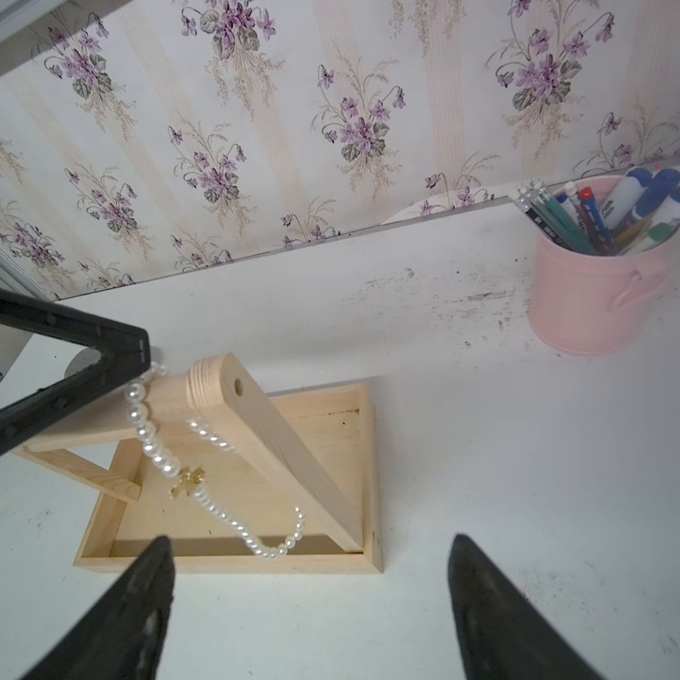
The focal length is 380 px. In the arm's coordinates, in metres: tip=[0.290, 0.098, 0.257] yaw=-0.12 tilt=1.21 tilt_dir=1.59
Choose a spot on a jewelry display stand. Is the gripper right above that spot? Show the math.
Jewelry display stand: at (301, 461)
Where the gripper would land: (428, 650)
Gap right in the image ≈ -0.033 m
Gap up in the image ≈ 0.064 m
Image right, in the arm's axes = (cos(yaw), sin(yaw)) = (cos(-0.12), sin(-0.12)) = (0.993, -0.120)
Image up, in the arm's axes = (-sin(yaw), cos(yaw)) = (0.120, 0.993)
Move = gap right × image right + gap up × image up = -0.033 × (0.993, -0.120) + 0.064 × (0.120, 0.993) = (-0.025, 0.068) m
New position = tip + move = (0.290, 0.098) + (-0.025, 0.068) = (0.265, 0.166) m
Length of the move = √((-0.025)² + 0.068²) = 0.072 m
Lined up (within 0.02 m)? 0.072 ≥ 0.02, so no
